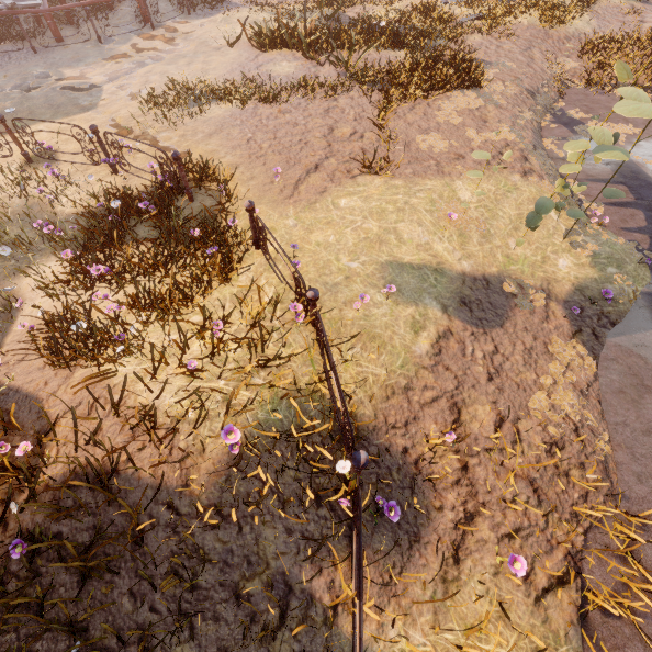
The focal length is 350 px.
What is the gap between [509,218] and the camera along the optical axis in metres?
6.83

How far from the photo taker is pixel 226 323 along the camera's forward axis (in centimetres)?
459

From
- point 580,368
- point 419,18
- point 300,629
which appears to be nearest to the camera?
point 300,629

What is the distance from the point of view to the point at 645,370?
5.26 metres

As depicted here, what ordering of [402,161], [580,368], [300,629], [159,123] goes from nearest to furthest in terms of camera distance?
[300,629] → [580,368] → [402,161] → [159,123]

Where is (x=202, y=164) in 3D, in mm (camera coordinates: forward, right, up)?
(7012, -2465, 3238)

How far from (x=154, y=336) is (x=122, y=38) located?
1354 cm

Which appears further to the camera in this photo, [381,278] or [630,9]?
[630,9]

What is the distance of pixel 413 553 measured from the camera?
3775 millimetres

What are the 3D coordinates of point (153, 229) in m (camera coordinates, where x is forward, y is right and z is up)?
(6.02, -2.97, 1.65)

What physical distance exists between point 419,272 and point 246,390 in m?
3.41

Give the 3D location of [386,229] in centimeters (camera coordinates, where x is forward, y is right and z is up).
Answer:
(625, 109, 171)

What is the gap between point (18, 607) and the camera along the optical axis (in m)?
2.97

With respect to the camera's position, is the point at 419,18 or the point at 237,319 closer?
the point at 237,319

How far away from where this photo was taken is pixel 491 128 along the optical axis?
8511mm

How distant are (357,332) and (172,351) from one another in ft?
7.91

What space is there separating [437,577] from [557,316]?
431 cm

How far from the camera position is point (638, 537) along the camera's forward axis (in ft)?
12.2

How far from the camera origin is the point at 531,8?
43.4ft

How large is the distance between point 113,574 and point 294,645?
1.65m

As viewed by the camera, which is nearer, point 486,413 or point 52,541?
point 52,541

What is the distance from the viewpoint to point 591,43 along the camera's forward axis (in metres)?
11.7

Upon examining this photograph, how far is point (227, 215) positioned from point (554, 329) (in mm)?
5878
